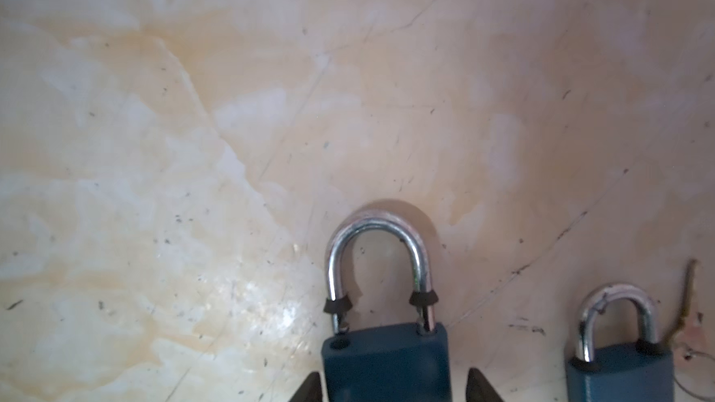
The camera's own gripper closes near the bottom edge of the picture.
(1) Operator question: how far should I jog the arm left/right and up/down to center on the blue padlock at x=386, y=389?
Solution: Left 0.1 cm; up 0.3 cm
